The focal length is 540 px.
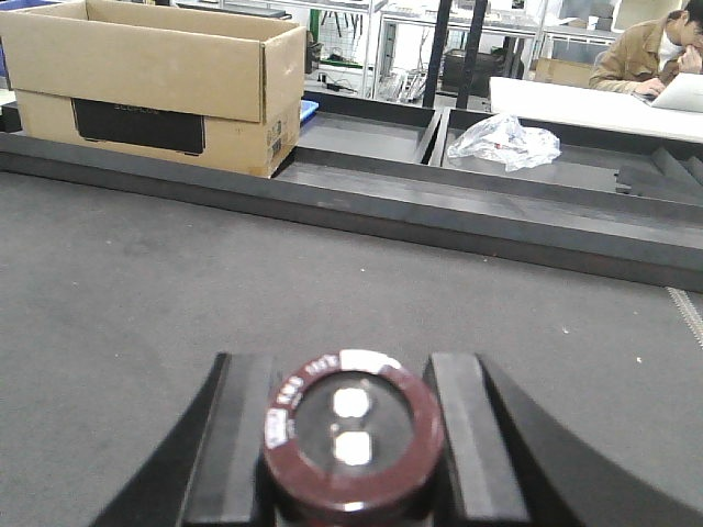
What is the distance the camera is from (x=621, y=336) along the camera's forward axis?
28.87 inches

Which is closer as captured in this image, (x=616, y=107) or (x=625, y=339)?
(x=625, y=339)

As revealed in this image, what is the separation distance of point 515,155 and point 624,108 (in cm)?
76.9

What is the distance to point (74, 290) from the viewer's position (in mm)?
729

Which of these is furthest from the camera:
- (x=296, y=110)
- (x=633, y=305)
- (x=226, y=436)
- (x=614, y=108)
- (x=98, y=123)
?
(x=614, y=108)

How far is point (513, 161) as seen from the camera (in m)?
1.425

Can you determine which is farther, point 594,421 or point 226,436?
point 594,421

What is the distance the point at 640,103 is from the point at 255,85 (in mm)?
1696

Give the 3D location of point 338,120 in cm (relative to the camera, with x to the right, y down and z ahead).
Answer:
(-3.7, -38.9, 168.7)

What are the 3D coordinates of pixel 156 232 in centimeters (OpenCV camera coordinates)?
(-31.3, -2.1, 87.8)

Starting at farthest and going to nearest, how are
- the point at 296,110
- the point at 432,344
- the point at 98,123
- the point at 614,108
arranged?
the point at 614,108
the point at 296,110
the point at 98,123
the point at 432,344

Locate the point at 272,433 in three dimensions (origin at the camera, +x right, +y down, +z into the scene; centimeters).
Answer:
(-1.3, 3.1, 8.8)

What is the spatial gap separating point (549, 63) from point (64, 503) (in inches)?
119.39

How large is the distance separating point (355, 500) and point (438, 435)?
1.8cm

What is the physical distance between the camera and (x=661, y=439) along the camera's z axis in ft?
1.925

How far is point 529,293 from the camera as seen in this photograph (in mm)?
804

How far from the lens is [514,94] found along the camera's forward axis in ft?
6.593

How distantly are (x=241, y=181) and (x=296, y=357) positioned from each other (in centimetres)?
38.5

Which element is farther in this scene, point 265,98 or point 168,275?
point 265,98

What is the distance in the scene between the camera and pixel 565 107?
1896 mm

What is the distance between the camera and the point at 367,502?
0.261 feet

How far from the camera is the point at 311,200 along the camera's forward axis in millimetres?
911

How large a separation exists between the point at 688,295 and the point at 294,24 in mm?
791
